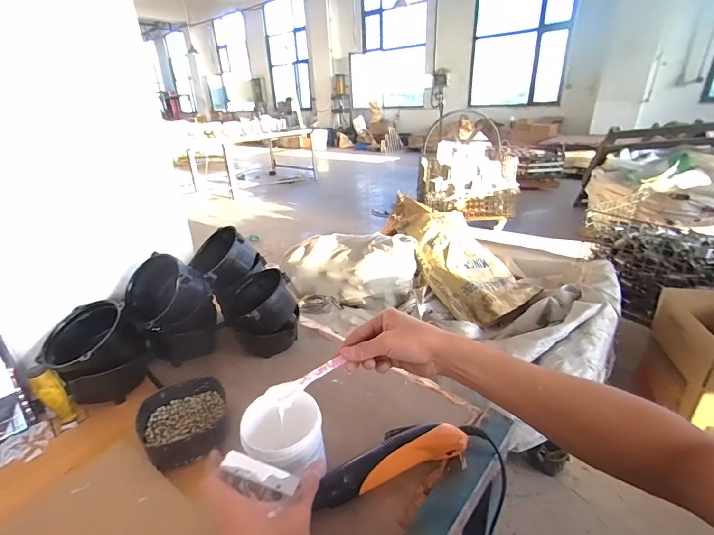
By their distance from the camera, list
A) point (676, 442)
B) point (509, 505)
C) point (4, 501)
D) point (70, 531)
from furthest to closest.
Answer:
point (509, 505) → point (4, 501) → point (70, 531) → point (676, 442)

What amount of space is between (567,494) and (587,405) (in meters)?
1.155

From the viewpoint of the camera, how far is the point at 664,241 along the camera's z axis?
180.7cm

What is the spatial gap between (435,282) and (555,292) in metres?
0.520

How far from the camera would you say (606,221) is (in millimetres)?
2087

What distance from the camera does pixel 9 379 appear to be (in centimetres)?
56.6

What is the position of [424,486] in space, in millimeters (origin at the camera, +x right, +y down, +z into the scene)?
(86, 280, 466)

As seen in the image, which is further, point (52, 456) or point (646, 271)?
point (646, 271)

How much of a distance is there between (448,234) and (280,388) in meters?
1.567

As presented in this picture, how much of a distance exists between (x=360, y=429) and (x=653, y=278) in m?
2.003

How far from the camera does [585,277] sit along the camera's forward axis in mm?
1831

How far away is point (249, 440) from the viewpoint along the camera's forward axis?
420mm

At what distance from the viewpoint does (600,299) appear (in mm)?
1459

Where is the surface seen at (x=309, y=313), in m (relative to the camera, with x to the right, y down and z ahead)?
(-0.223, 0.217, 1.703)

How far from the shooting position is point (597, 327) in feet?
4.608

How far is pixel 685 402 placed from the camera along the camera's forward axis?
4.573 feet

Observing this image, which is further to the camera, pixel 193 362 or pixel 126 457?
pixel 193 362

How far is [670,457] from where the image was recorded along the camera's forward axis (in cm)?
34.0

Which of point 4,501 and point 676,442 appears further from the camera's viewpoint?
point 4,501

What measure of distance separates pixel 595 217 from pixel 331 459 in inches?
87.92

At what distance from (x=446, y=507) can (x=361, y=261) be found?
1.372 meters

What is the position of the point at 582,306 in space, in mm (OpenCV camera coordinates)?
(909, 156, 1468)

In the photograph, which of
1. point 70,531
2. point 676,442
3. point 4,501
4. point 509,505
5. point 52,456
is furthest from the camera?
point 509,505
